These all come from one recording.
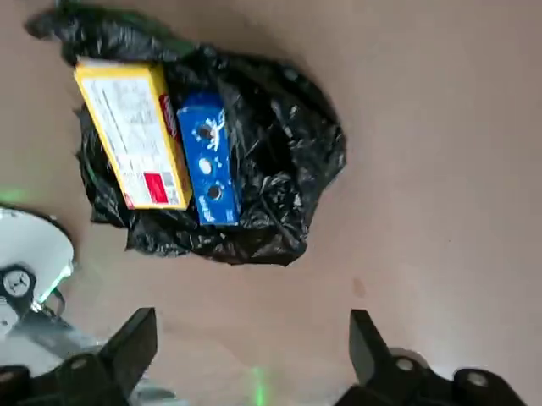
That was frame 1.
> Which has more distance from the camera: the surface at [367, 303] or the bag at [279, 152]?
The surface at [367, 303].
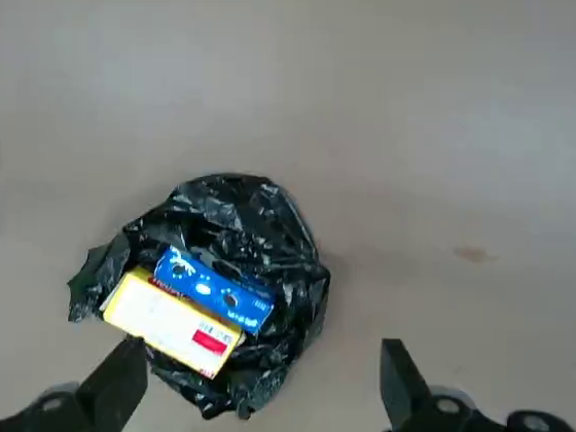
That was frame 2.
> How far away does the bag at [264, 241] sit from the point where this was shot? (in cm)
Approximately 52.6 cm.
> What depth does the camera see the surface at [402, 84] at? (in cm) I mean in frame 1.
Approximately 39.4 cm.
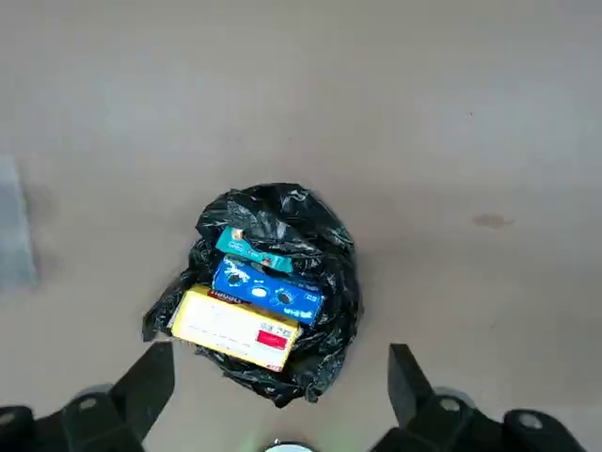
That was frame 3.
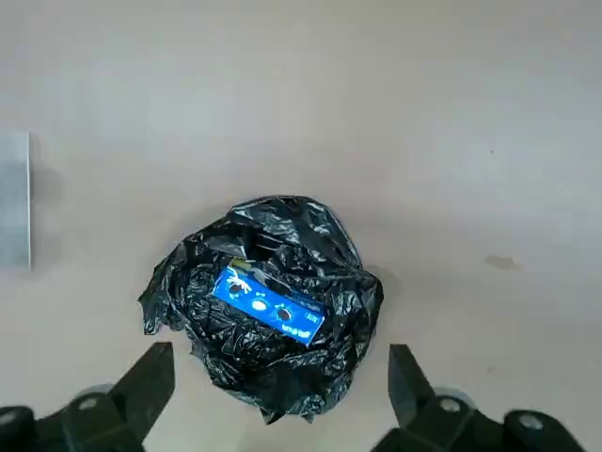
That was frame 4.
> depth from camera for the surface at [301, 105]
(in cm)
Approximately 58.0 cm.
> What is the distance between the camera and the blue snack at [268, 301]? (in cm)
Approximately 57.1 cm.
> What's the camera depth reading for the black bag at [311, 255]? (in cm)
Approximately 52.3 cm.
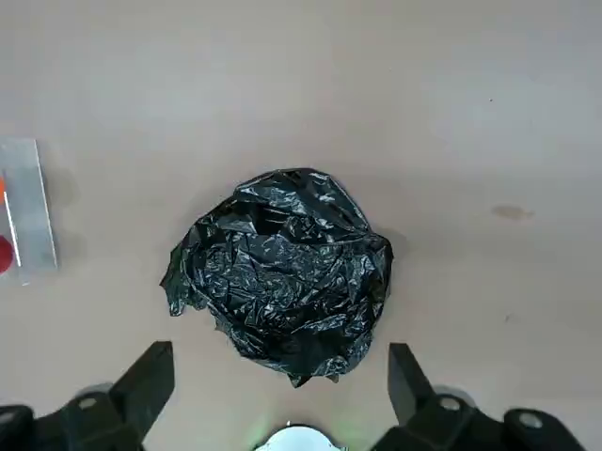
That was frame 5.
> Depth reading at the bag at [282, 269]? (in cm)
Approximately 64.2 cm.
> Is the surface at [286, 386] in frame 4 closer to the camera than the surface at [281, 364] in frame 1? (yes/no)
Yes.
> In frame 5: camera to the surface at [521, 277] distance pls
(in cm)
Approximately 65.9 cm.
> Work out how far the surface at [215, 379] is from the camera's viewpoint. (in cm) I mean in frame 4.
Approximately 60.1 cm.
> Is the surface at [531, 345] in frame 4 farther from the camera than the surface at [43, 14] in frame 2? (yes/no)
Yes.
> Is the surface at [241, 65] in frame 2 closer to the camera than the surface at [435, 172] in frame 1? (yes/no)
No.
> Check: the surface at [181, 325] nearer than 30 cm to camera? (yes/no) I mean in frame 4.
No.
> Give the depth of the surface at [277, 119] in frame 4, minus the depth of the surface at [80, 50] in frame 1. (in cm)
21.2 cm.
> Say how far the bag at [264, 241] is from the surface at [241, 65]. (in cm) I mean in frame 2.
Approximately 25.9 cm.
